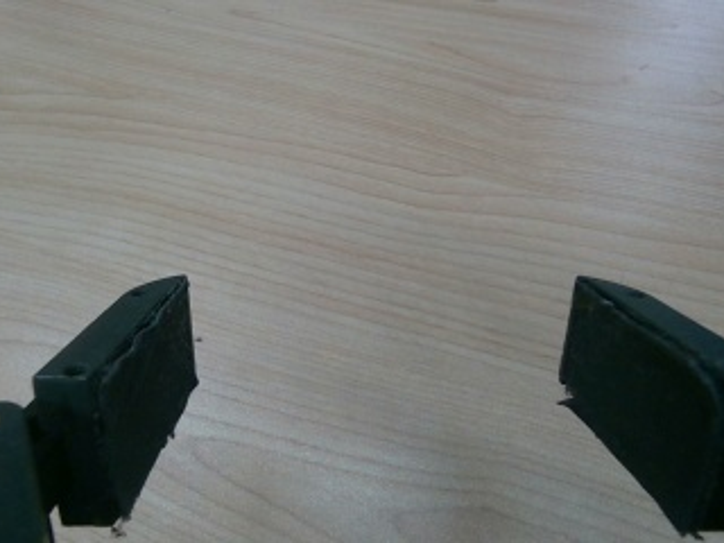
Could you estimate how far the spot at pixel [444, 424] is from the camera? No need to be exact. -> Around 14 cm.
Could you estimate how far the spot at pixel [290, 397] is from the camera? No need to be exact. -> Around 14 cm.
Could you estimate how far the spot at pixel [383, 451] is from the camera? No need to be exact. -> Around 13 cm.
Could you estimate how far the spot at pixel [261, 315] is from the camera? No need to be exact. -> Around 16 cm.
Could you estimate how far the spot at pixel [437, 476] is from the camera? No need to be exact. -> Around 13 cm.
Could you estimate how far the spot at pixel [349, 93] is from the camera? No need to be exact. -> Around 23 cm.
